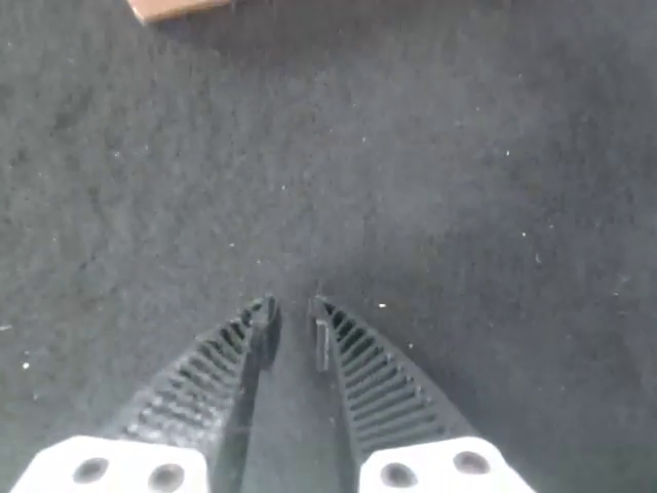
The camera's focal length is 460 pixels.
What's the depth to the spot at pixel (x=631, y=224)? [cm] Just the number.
16.4

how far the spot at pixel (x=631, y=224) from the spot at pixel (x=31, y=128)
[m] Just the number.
0.208

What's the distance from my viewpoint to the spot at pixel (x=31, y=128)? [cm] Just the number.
15.4

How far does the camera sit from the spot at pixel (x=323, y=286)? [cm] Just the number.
14.7

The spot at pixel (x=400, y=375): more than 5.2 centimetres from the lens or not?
yes

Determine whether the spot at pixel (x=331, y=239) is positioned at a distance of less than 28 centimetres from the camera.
yes

